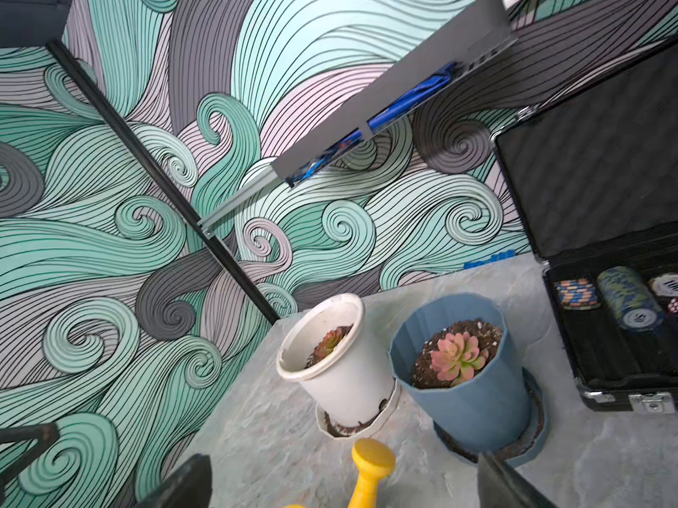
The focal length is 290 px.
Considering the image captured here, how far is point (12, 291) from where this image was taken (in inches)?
22.46

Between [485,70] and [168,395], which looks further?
[168,395]

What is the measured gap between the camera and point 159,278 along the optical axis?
2.550 ft

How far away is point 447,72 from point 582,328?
328 millimetres

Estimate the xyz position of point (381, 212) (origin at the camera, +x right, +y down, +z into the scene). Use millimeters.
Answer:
(98, -89, 659)

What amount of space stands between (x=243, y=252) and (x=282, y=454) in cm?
56.4

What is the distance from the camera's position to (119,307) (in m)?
0.695

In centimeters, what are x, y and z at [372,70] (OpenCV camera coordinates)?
(6.0, -30.7, 50.7)

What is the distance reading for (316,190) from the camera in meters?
0.694

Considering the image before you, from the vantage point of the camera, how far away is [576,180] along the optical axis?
0.421 m

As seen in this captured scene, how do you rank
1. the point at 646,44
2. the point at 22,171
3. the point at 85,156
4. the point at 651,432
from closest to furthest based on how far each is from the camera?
1. the point at 651,432
2. the point at 646,44
3. the point at 22,171
4. the point at 85,156

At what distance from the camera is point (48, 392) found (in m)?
0.574

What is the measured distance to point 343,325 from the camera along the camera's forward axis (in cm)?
47.8

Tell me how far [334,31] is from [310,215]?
1.210 ft

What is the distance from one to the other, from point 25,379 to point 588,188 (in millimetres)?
1030

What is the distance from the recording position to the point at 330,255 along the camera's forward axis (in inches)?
30.91

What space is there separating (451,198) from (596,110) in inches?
9.43

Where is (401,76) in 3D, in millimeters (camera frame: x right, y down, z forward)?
(78, -206, 353)

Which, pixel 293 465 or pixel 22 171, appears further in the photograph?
pixel 22 171

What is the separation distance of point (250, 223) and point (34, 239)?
1.499 ft

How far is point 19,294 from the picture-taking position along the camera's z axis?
0.577 metres

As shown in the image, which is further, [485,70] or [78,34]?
[78,34]

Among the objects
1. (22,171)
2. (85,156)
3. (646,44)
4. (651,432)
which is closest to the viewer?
(651,432)
